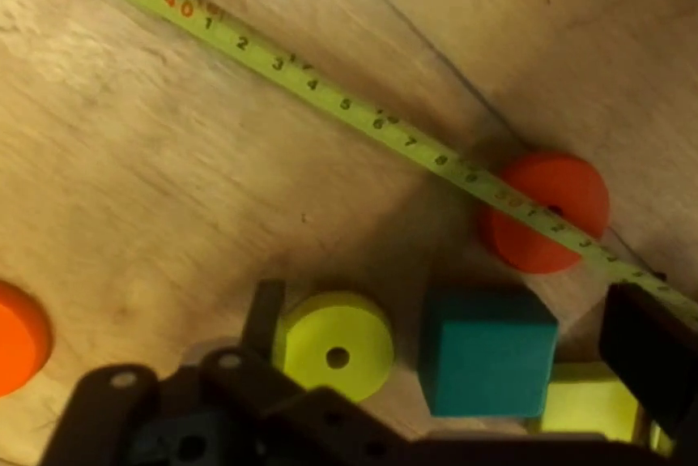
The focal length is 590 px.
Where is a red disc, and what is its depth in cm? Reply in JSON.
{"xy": [557, 178], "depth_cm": 16.6}
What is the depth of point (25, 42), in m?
0.154
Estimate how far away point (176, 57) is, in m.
0.158
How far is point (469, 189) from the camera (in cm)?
16.3
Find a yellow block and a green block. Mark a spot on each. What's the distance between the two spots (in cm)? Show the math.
Yellow block: at (589, 401), depth ~ 19.2 cm
Green block: at (489, 327), depth ~ 16.5 cm
Gap across the image ~ 4.9 cm
Depth gap = 19.2 - 16.5 = 2.7 cm
Straight-line distance = sqrt(gap across the image**2 + depth gap**2) = sqrt(4.9**2 + 2.7**2) = 5.6 cm
